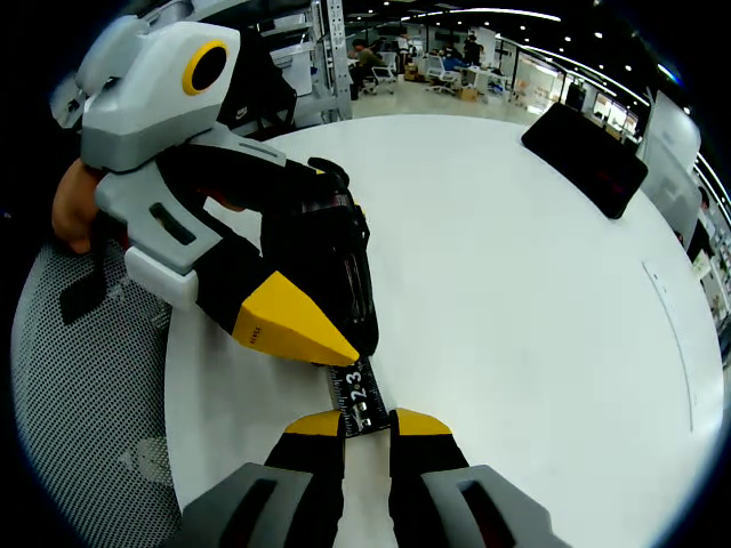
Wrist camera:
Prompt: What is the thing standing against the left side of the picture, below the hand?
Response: It is a grey mesh surface that looks like part of an office chair.

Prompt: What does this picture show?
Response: A wide-angle view of a white table in an office, where a second gripper with yellow tips reaches in from the left and holds a black strip with white numbers, while the camera's own gripper has its yellow-tipped fingers at the strip's near end.

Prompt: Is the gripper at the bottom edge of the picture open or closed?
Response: Slightly open

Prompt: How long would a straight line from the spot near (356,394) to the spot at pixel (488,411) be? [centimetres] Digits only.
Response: 8.3

